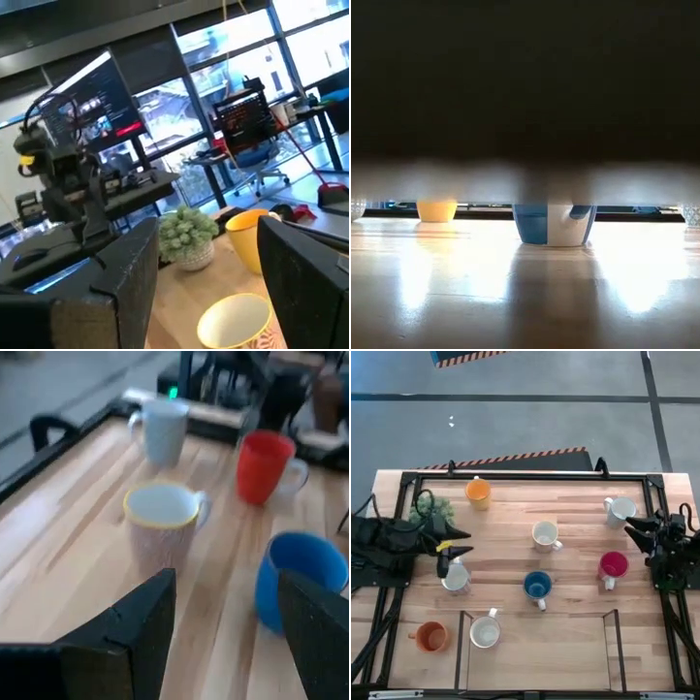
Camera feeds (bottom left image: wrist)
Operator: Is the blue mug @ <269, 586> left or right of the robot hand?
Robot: Right
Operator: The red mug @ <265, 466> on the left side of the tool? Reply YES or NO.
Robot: NO
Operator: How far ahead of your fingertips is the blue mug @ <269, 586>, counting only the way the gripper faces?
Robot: 18.8 centimetres
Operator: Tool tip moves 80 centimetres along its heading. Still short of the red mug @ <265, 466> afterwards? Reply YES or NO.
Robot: NO
